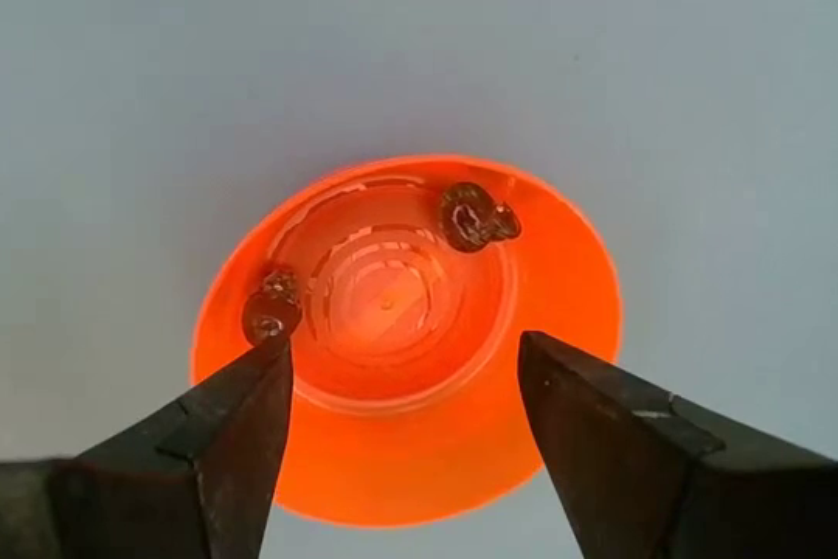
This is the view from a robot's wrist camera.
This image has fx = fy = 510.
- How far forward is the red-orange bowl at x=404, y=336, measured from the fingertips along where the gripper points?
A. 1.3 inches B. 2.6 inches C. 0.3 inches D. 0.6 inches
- B
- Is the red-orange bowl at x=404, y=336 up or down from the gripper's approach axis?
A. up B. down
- B
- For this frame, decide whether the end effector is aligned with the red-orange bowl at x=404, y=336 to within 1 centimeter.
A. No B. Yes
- A
